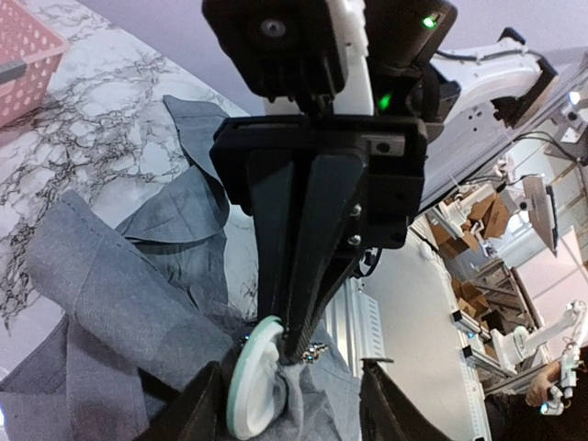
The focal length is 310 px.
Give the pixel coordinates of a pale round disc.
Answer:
[253,380]

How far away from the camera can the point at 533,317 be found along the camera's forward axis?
84.96 inches

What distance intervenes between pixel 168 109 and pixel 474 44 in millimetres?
591

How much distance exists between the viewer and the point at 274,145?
129 millimetres

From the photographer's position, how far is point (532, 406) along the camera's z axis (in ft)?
1.987

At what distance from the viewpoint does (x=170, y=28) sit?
0.501m

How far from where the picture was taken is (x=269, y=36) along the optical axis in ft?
0.272

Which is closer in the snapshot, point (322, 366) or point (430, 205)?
point (322, 366)

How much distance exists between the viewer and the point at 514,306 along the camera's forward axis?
8.662 feet

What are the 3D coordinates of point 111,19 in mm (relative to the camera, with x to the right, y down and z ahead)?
(-375, -407, 490)

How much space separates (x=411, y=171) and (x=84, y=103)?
1.197ft

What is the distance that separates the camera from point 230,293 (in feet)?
0.986

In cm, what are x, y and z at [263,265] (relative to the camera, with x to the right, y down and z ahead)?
(-1.0, 1.8, 11.1)

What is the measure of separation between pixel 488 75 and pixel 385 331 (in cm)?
40.3

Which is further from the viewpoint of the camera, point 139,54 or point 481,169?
point 481,169

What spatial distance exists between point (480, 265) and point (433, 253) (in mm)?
3607

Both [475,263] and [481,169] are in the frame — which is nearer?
[481,169]

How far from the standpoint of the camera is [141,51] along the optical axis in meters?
0.451
